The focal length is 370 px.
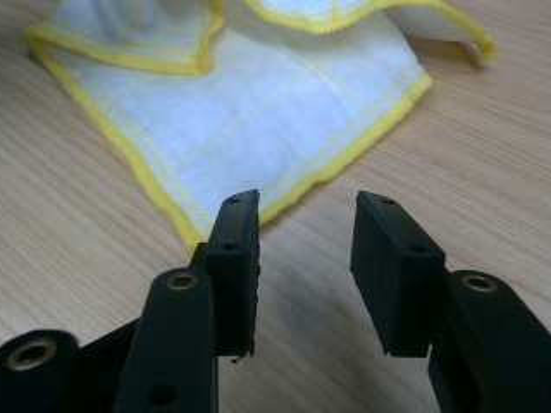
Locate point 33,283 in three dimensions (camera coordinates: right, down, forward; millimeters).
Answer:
(-85, 27, 128)

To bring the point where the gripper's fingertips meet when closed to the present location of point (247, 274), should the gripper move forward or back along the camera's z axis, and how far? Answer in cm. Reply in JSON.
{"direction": "back", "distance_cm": 3.9}

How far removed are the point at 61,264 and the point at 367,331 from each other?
0.357 feet

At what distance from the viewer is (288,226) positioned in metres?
0.140

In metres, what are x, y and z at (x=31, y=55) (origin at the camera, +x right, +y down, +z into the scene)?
(-0.128, -0.079, 0.192)

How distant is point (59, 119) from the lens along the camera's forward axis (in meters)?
0.168

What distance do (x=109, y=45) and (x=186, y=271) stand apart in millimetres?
157

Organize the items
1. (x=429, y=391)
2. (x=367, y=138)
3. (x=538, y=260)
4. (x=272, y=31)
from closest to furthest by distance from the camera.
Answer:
(x=429, y=391), (x=538, y=260), (x=367, y=138), (x=272, y=31)

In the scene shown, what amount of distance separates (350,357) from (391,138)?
0.303 feet

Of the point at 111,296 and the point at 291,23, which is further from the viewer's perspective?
the point at 291,23

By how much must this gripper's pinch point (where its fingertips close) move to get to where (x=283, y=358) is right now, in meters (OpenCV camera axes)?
(-0.005, 0.039, 0.003)

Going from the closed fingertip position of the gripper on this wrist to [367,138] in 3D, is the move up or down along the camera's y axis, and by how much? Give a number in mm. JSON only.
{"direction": "up", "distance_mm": 37}

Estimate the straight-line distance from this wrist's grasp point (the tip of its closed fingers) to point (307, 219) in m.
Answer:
0.029

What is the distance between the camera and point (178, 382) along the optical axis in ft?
0.159

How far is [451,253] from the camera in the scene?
5.26 inches

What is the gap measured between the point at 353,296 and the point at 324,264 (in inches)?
0.58

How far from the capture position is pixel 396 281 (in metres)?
0.074

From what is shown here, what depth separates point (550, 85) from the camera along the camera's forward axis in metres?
0.178

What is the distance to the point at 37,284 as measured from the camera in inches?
5.03

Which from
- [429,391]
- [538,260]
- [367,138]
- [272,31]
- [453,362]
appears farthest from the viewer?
[272,31]

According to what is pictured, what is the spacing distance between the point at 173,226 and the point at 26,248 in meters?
0.054

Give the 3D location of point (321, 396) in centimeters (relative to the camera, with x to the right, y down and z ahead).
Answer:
(1.3, 5.6, 11.0)

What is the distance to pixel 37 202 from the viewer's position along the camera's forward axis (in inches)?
5.73

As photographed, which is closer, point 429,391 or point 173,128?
point 429,391

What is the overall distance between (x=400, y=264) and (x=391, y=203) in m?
0.024

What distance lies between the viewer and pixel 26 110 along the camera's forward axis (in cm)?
17.1

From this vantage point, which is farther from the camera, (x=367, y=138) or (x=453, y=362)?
(x=367, y=138)
